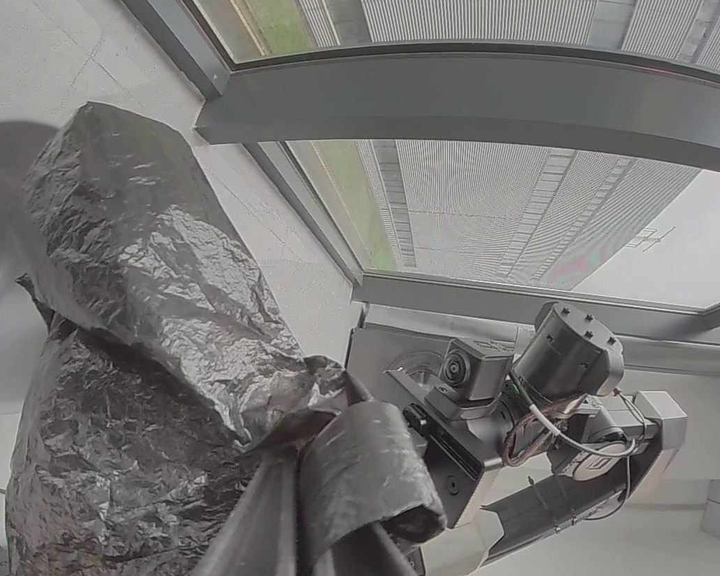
Of the surface at (357, 17) and the surface at (240, 192), the one nearer the lens is the surface at (357, 17).
Of the surface at (467, 4) and the surface at (272, 155), the one nearer the lens is the surface at (467, 4).
Of the surface at (173, 29) and the surface at (525, 392), the one nearer the lens is the surface at (525, 392).
The image puts the surface at (351, 315) at a depth of 216cm.
